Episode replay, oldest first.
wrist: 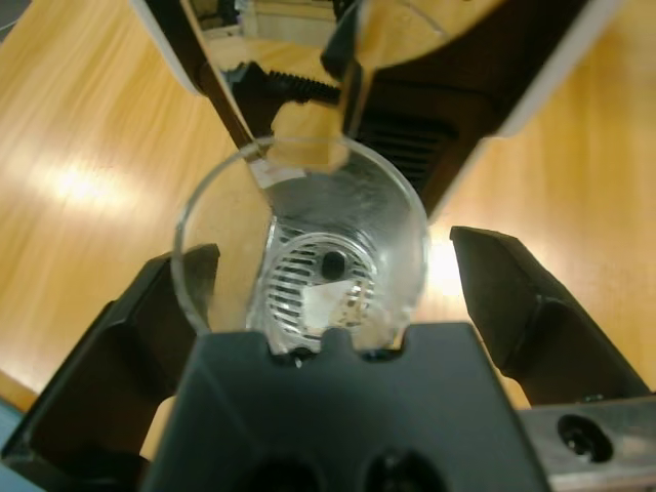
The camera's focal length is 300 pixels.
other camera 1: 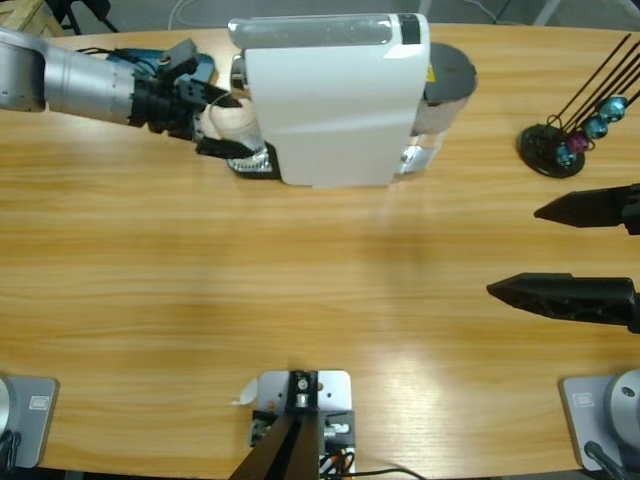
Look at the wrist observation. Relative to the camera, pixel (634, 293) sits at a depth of 18.3cm.
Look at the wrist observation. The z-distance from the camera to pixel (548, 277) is 8.0cm.
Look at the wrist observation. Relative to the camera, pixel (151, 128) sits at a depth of 23.0cm.
